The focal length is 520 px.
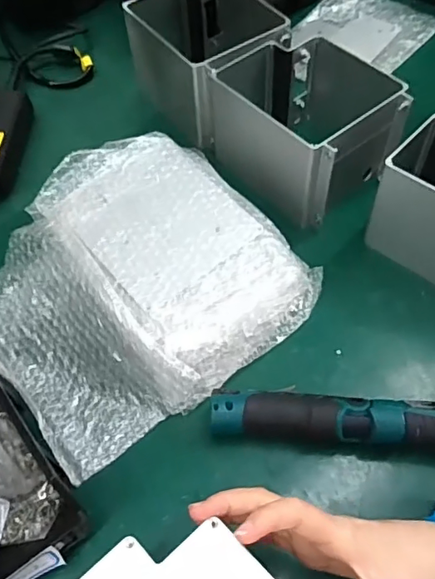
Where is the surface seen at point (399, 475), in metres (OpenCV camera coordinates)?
(0.147, 0.152, 0.403)

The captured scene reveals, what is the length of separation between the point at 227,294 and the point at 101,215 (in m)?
0.14

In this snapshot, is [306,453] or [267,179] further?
[267,179]

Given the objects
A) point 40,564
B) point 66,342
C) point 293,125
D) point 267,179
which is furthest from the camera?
point 293,125

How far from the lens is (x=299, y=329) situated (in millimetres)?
481

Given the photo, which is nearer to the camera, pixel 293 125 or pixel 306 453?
pixel 306 453

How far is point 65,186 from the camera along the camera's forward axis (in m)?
0.51

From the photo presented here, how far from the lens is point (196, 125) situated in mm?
606

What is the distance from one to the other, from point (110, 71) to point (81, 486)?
0.56 meters

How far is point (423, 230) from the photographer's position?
0.48 metres

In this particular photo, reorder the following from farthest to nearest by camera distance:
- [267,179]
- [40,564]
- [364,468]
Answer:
[267,179]
[364,468]
[40,564]

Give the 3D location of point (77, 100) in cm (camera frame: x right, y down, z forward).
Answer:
(-18.2, -24.0, 70.2)

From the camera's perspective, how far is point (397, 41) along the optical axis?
718mm

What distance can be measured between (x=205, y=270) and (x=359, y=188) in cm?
23.5

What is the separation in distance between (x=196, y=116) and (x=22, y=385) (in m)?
0.35

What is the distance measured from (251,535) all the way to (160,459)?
179mm

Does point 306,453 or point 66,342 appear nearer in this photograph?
point 306,453

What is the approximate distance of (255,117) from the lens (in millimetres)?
511

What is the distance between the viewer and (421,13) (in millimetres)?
750

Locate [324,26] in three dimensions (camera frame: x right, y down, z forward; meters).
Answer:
(0.145, -0.350, 0.742)

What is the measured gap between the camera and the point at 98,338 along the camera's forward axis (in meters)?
0.44

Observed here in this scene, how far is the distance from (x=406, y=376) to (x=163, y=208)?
26.3 cm

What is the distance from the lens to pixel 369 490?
0.40 meters
